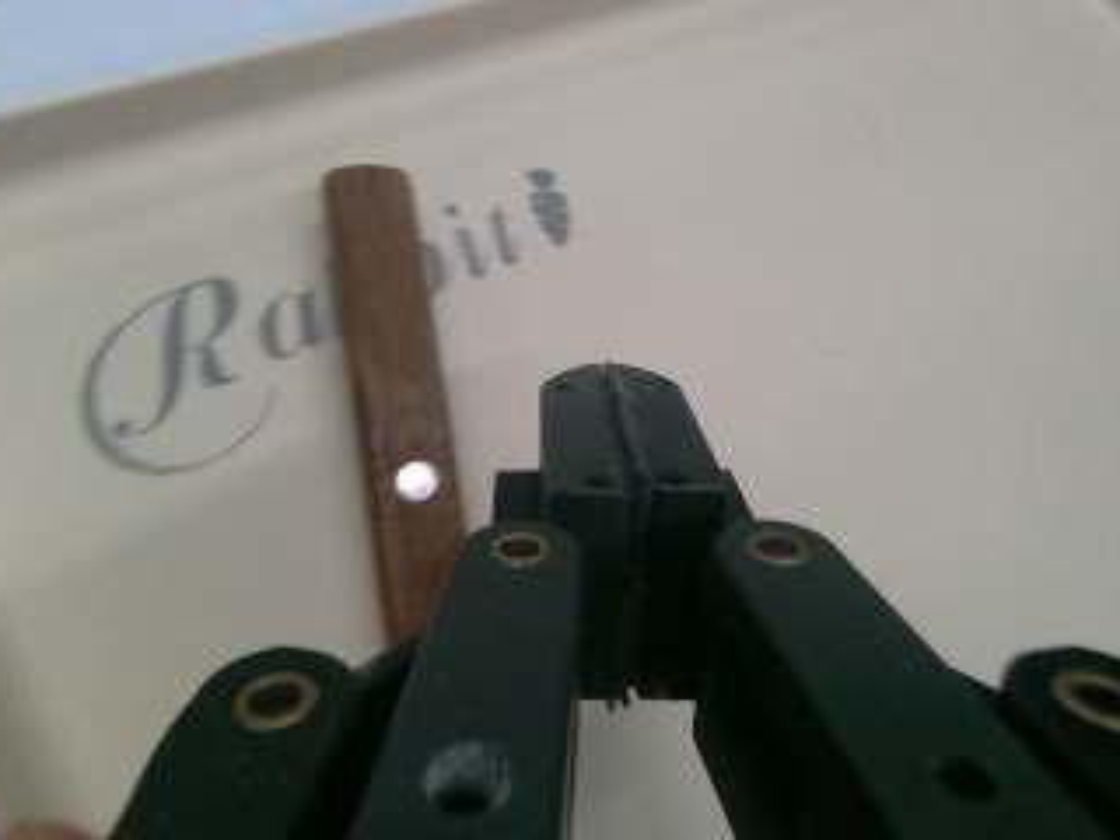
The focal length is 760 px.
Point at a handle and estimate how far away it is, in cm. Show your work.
Position in the image: (386, 411)
Edges: (354, 406), (441, 394)
Size in pixels = √((441 − 354)² + (406 − 394)²) = 88 px
True size ≈ 1.4 cm
Distance = focal length × true size ÷ size in pixels = 760 × 1.4 ÷ 88 = 12.1 cm
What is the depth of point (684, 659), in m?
0.082
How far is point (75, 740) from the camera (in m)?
0.101
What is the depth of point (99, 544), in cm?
11.1
